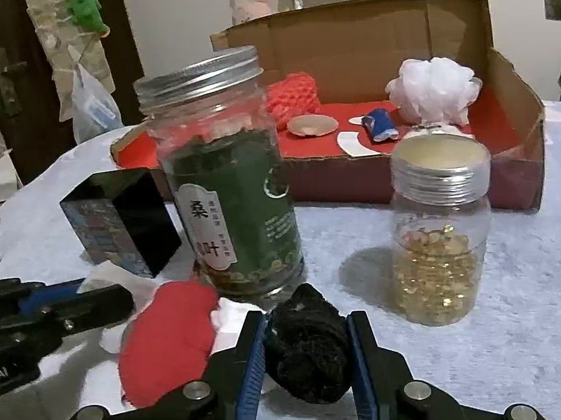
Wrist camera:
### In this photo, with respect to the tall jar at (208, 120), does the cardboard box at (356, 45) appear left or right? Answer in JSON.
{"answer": "right"}

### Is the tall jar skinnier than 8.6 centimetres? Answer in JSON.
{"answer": true}

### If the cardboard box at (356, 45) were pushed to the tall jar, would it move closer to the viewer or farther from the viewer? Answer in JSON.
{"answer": "closer"}

